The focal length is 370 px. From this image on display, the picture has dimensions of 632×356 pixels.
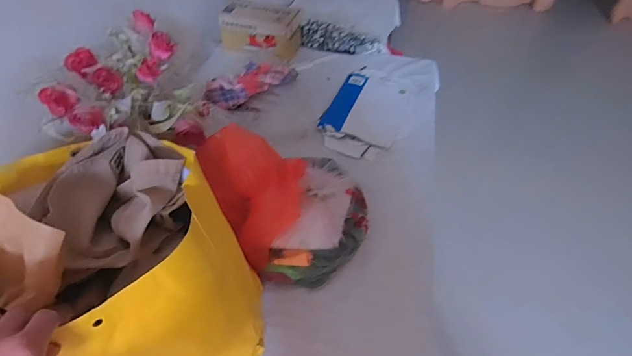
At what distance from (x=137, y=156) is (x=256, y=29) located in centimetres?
68.9

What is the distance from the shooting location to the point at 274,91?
108.8 cm

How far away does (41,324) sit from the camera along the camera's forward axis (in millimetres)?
300

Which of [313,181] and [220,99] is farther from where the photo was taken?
[220,99]

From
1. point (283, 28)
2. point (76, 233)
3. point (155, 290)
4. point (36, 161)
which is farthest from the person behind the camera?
point (283, 28)

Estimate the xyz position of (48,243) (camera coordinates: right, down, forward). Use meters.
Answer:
(-0.284, 0.069, 0.397)

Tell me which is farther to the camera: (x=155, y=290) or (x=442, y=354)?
(x=442, y=354)

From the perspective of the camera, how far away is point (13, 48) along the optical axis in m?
0.717

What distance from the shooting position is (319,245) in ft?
2.160

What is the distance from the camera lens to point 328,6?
143.3 cm

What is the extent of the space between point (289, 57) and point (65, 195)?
2.706 feet

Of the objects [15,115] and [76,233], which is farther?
[15,115]

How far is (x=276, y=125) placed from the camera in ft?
3.284

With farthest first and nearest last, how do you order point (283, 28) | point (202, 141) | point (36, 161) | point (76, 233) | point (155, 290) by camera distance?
point (283, 28) > point (202, 141) > point (36, 161) > point (76, 233) > point (155, 290)

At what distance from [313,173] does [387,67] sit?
617mm

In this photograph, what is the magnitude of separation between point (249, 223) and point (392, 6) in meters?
1.244

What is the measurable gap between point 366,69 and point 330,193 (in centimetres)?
61.4

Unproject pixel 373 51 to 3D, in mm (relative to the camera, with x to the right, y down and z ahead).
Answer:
(190, -417, 1233)

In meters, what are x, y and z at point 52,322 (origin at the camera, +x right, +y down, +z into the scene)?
(-0.221, 0.121, 0.313)

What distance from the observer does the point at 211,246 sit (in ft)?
1.470

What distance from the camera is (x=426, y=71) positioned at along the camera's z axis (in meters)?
1.123

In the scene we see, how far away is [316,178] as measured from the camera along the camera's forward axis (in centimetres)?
71.6

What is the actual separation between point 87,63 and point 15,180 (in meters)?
0.227
